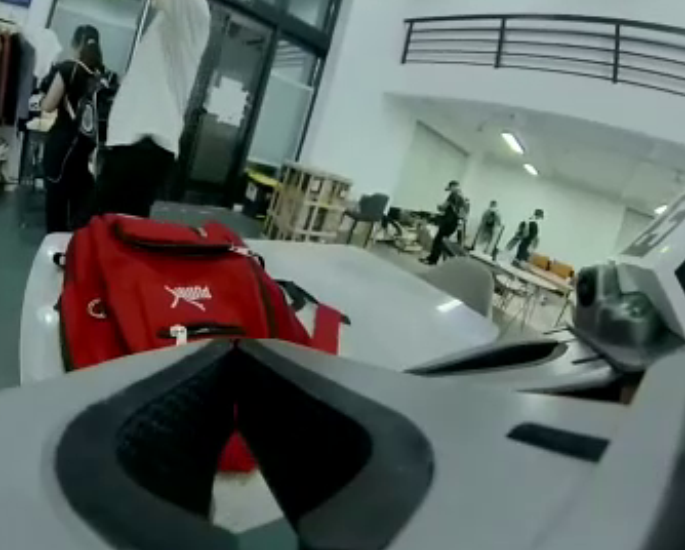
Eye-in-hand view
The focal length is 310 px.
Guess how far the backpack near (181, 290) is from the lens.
roughly 40.3cm
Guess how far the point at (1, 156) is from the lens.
roughly 130.6cm
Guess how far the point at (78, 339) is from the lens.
roughly 29.1cm
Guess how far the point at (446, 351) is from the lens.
roughly 75.6cm
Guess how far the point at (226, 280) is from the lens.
roughly 46.1cm
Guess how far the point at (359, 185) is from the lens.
roughly 496.2cm
